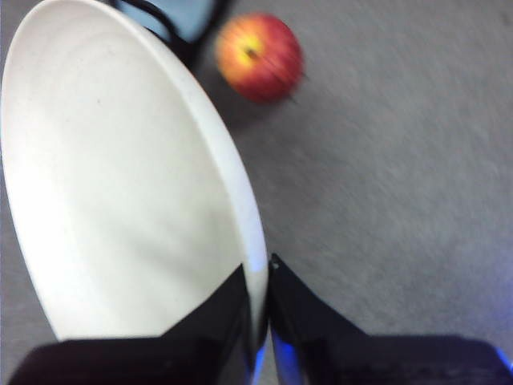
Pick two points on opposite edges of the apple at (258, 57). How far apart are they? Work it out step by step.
Real size ≈ 6.8 cm
Endpoints: (231, 85), (288, 27)
Apparent size = √((288 - 231)² + (85 - 27)²) = 81 px
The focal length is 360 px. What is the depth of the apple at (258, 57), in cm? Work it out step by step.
Distance from the camera = focal length × real size / apparent size = 360 × 6.8 / 81 = 30.2 cm
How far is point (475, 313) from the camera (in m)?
0.27
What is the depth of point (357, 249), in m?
0.31
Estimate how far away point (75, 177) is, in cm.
20.9
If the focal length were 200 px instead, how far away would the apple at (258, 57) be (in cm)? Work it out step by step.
Distance from the camera = focal length × real size / apparent size = 200 × 6.8 / 81 = 16.8 cm
